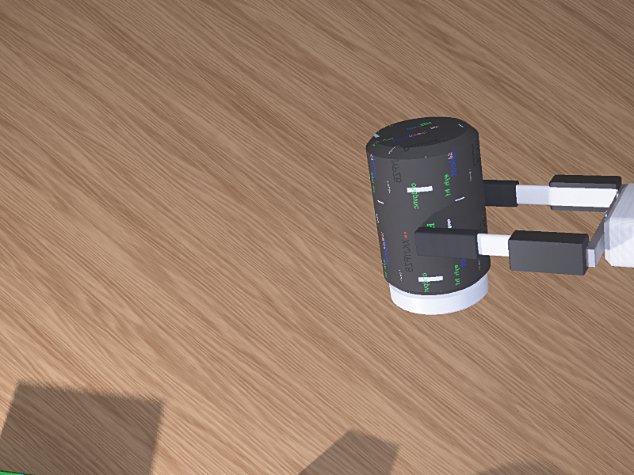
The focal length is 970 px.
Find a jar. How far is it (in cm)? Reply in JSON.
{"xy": [428, 194], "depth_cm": 62.6}
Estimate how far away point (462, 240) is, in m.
0.613
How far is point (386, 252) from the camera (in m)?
0.665
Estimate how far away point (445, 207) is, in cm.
63.1
